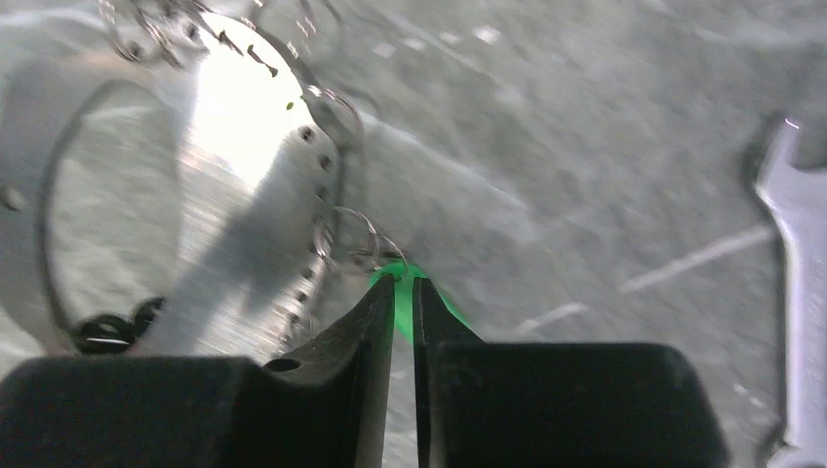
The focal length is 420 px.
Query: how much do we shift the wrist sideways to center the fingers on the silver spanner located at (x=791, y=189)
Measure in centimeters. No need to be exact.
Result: 12 right
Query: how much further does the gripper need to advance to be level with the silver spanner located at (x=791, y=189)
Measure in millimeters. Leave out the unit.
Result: 14
